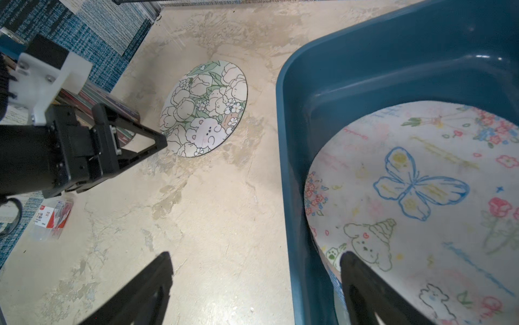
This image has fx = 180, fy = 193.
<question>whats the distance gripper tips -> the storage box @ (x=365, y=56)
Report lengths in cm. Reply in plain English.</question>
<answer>The distance from the fingertips to the storage box @ (x=365, y=56) is 23.8 centimetres.</answer>
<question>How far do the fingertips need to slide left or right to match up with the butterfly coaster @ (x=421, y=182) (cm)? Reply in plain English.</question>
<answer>The off-center distance of the butterfly coaster @ (x=421, y=182) from the gripper centerline is 14.1 centimetres to the right.</answer>
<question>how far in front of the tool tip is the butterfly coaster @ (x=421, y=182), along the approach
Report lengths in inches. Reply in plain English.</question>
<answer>The gripper's remaining advance to be level with the butterfly coaster @ (x=421, y=182) is 2.8 inches.</answer>
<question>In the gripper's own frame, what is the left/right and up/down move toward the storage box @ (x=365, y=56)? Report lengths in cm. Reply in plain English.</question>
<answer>The alignment correction needed for the storage box @ (x=365, y=56) in the gripper frame is 12.5 centimetres to the right and 9.4 centimetres up.</answer>
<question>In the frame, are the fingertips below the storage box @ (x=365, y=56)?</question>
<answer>Yes.</answer>
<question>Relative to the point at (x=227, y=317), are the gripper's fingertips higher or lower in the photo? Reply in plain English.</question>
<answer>The gripper's fingertips are higher in the photo.</answer>
